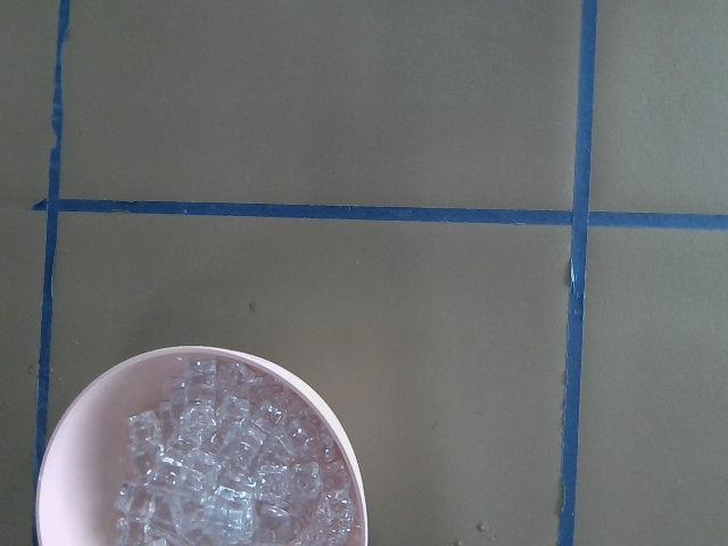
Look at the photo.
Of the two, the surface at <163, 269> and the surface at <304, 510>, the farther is the surface at <163, 269>.
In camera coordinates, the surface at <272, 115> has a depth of 40cm.
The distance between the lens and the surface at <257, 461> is 35cm.
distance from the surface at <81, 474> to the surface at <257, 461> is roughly 11cm
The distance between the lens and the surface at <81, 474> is 34cm.
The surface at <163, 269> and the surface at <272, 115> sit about 15cm from each other.
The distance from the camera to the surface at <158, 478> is 36cm.
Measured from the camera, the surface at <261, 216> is 40cm away.
